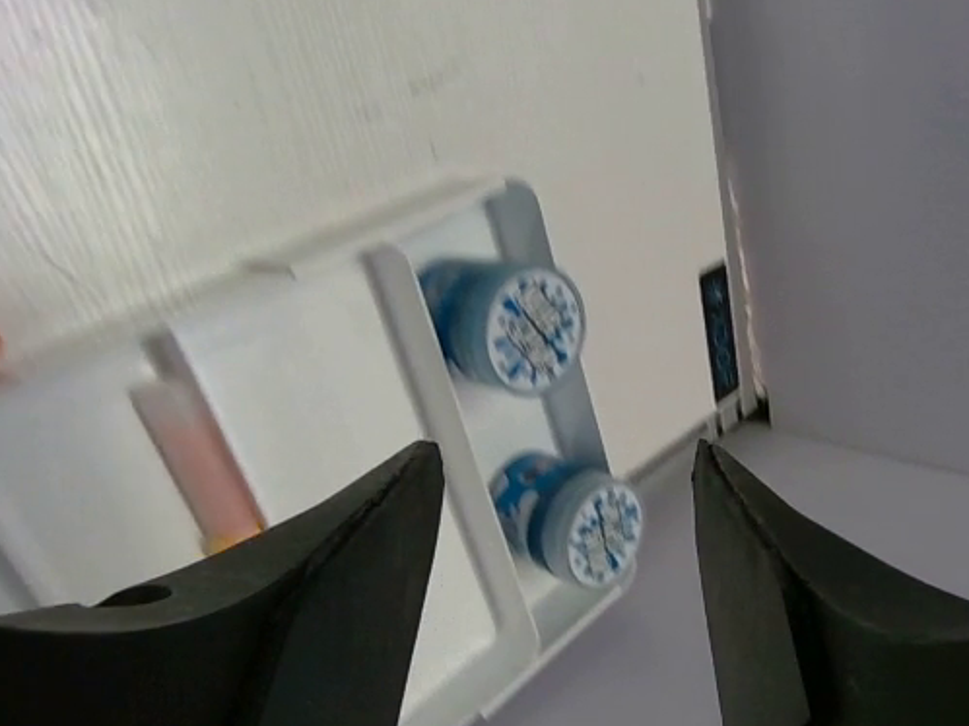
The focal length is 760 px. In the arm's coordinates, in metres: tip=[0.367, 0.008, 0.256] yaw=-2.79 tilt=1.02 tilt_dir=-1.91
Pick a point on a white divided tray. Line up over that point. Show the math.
White divided tray: at (311, 348)
Spot straight below the gripper: (189, 351)
Error right in the picture ≈ 0.061 m
Error up in the picture ≈ -0.006 m
Picture right, in the arm's axes = (cos(yaw), sin(yaw)) = (cos(-2.79), sin(-2.79)) = (-0.939, -0.344)
Picture up, in the arm's axes = (-sin(yaw), cos(yaw)) = (0.344, -0.939)
Move = error right × picture right + error up × picture up = 0.061 × (-0.939, -0.344) + (-0.006) × (0.344, -0.939) = (-0.059, -0.015) m
Goal = tip + move = (0.367, 0.008) + (-0.059, -0.015) = (0.308, -0.007) m
Length of the move = √((-0.059)² + (-0.015)²) = 0.061 m
Lined up before moving (within 0.02 m)? 0.061 ≥ 0.02, so no
